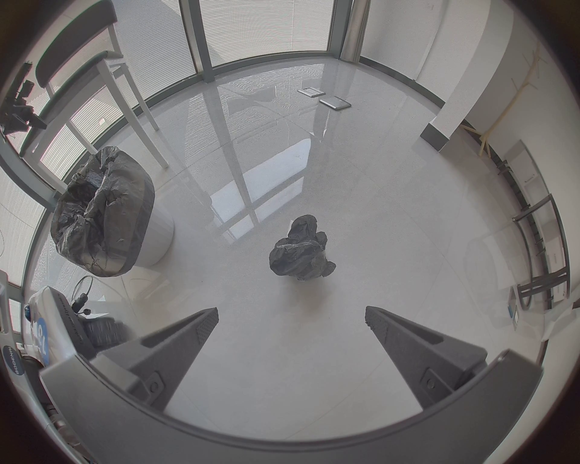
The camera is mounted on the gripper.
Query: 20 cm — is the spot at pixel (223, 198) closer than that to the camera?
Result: No
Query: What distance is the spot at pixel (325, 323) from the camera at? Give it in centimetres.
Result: About 30.3 cm
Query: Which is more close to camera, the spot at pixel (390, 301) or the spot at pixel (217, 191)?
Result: The spot at pixel (390, 301)
